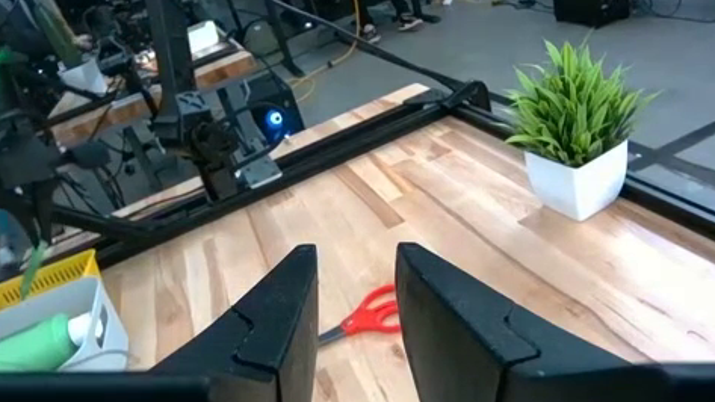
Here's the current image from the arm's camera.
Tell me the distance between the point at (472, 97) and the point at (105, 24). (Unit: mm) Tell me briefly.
Approximately 1353 mm.

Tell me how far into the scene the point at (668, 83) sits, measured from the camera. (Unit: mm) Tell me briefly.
Roughly 2833 mm.

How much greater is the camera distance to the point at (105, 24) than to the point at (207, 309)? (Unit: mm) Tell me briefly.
It's 1023 mm deeper.

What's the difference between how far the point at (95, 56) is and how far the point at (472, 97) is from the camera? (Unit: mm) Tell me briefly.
870 mm behind.

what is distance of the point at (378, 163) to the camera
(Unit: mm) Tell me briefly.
Roughly 736 mm from the viewpoint.

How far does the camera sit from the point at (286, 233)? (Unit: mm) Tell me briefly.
About 640 mm from the camera.

